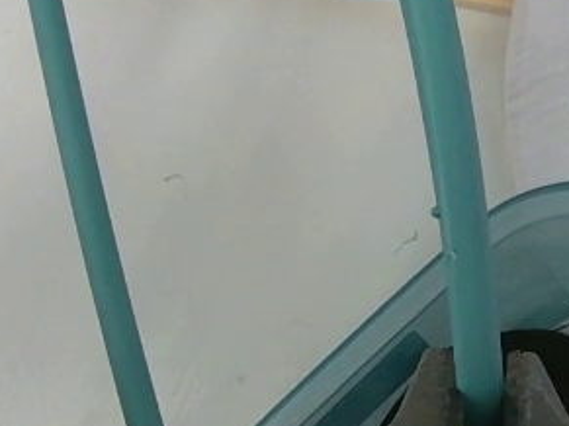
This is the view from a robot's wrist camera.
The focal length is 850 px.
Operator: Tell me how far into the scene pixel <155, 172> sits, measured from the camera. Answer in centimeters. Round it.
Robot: 50 cm
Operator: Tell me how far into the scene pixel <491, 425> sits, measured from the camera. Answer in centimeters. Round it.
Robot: 10 cm
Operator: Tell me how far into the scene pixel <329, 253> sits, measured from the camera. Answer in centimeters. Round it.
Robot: 47 cm
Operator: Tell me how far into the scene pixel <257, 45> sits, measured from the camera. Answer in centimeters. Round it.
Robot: 52 cm
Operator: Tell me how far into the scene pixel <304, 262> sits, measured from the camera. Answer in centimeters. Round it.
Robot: 47 cm
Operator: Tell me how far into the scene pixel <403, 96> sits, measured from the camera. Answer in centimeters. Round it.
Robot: 49 cm
